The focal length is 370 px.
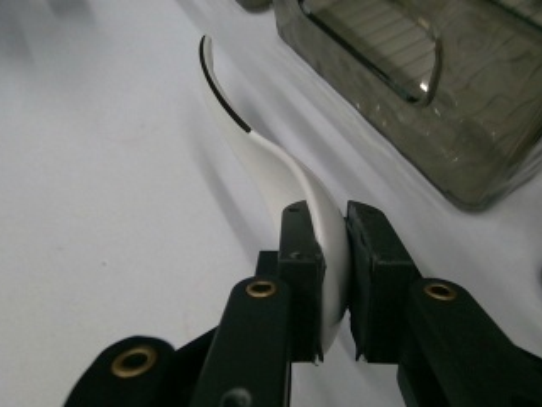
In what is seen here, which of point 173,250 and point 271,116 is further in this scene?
point 271,116

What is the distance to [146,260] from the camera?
0.496 feet

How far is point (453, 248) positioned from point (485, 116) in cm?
5.1

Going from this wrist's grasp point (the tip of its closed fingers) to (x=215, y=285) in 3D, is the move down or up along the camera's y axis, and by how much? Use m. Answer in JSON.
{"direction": "down", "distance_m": 0.025}

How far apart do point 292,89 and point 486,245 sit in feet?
0.379

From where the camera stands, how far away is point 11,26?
0.839ft

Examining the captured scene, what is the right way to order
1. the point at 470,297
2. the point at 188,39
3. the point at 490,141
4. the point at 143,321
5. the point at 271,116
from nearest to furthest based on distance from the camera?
the point at 470,297, the point at 490,141, the point at 143,321, the point at 271,116, the point at 188,39

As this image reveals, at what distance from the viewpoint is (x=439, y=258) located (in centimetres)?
13.3

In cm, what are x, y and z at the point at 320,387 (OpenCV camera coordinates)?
(1.6, 6.0, 11.8)

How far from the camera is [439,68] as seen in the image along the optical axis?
111 millimetres

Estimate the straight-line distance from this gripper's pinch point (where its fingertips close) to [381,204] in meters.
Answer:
0.047

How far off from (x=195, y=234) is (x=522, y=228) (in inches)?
5.03

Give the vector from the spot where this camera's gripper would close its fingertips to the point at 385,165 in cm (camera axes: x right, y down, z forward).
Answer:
(3.4, -2.3, 4.4)

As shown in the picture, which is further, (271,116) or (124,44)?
(124,44)

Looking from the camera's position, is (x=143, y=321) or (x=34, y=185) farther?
(x=34, y=185)

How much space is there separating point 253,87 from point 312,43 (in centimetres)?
3.7

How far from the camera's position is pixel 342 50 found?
0.153 metres

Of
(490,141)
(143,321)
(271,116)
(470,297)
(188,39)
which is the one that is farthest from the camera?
(188,39)

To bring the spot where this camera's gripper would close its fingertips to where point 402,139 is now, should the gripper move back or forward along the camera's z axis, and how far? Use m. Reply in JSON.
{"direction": "forward", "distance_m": 0.037}

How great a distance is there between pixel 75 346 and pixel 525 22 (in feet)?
0.557

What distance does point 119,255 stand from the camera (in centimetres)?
15.4

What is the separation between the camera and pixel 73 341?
139 millimetres

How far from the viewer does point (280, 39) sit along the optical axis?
20.9 cm

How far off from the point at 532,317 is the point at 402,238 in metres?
0.050

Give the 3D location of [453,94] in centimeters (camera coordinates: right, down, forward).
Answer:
(5.7, -3.4, 11.2)

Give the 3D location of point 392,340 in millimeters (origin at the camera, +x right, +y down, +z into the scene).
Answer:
(25, 28, 73)

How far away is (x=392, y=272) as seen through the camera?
0.070 meters
